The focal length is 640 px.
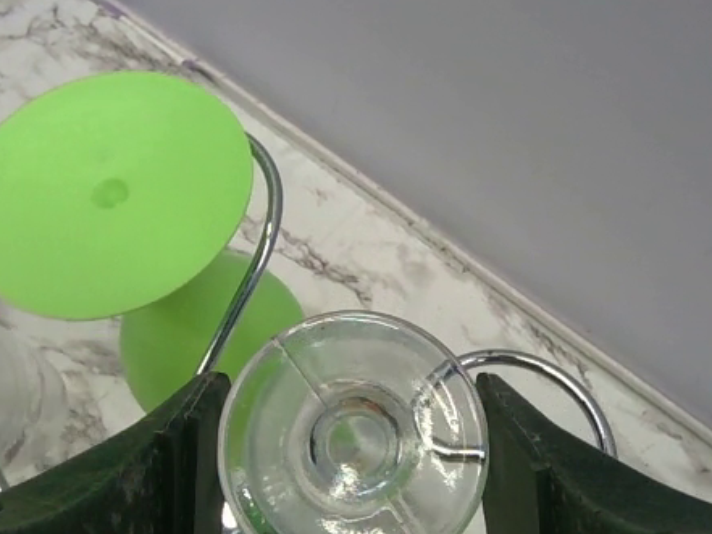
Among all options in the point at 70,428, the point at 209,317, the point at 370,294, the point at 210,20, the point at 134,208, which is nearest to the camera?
the point at 134,208

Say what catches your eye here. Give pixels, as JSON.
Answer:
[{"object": "clear wine glass", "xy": [351, 447]}, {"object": "green glass", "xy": [99, 189]}]

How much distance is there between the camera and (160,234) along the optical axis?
0.159 meters

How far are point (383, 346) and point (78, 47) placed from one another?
1.988ft

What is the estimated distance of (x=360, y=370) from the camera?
130 mm

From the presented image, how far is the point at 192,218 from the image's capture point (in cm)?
16.1

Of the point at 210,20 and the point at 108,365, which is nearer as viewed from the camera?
the point at 108,365

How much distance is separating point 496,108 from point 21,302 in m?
0.336

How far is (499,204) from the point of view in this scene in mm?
488

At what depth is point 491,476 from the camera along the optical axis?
0.383 ft

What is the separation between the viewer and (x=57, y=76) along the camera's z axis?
1.990 feet

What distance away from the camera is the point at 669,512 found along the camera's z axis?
0.065m

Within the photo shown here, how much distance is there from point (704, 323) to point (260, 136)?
1.320ft

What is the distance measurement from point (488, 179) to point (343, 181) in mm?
153

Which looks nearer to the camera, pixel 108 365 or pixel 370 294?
pixel 108 365

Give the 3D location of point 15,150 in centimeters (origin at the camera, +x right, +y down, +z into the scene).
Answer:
(-8.9, -3.0, 16.9)

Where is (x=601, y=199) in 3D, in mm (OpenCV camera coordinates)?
(161, -44, 412)

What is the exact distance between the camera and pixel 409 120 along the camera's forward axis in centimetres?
49.0
